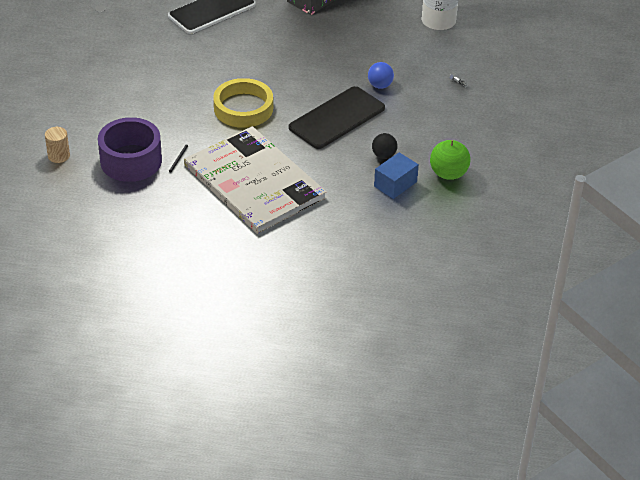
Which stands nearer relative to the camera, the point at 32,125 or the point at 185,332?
the point at 185,332

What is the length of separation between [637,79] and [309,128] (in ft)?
1.853

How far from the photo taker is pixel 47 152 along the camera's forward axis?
7.310 ft

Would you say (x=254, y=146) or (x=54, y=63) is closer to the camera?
(x=254, y=146)

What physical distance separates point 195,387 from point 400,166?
49.8 centimetres

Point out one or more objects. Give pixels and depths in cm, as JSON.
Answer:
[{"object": "ball", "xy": [380, 75], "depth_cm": 234.8}]

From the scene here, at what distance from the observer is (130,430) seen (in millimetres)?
1864

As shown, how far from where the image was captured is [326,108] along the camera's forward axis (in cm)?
232.6

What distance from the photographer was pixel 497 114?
233.8 centimetres

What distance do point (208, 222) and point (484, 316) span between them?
433 millimetres

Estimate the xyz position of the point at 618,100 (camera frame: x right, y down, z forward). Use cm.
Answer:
(48.8, -22.8, 237.0)

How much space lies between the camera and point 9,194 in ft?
7.144

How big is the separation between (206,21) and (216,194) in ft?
1.421

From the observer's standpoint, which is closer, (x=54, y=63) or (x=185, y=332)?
(x=185, y=332)

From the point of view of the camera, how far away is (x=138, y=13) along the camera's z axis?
2514 mm

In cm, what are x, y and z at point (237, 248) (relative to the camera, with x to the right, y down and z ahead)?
(-12.0, 1.2, 210.6)

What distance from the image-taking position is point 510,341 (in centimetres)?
198.8

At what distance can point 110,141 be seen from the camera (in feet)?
7.335
